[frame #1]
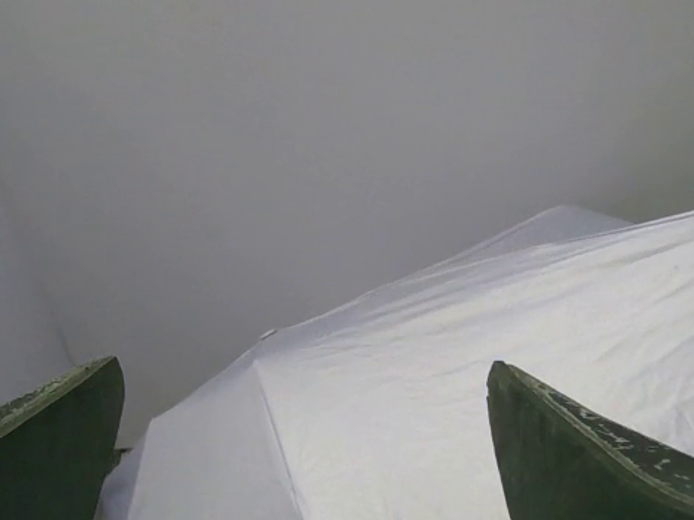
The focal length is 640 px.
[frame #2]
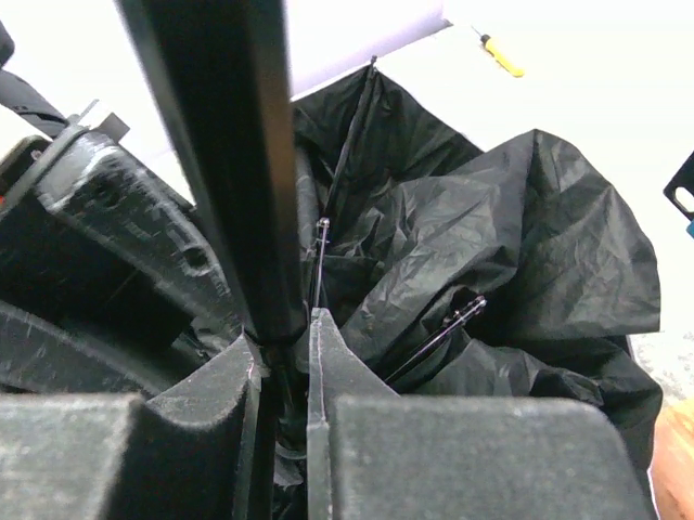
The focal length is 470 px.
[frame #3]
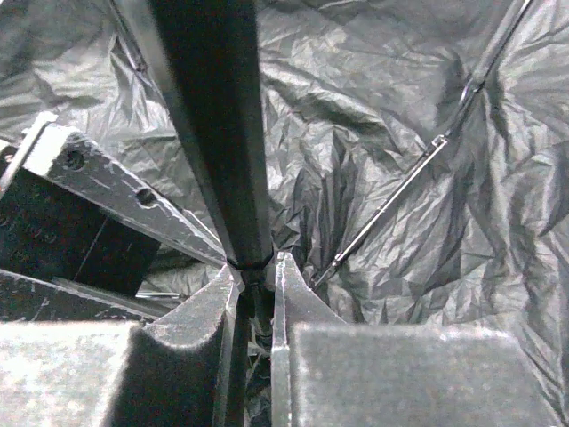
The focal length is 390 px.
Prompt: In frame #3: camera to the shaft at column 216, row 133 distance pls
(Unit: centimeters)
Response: 4.8 centimeters

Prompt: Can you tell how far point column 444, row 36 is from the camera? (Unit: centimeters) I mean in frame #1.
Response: 67.8 centimeters

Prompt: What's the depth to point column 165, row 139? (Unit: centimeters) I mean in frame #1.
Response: 70.1 centimeters

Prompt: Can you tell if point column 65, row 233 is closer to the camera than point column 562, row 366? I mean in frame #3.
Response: yes

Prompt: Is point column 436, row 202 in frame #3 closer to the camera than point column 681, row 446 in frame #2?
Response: yes

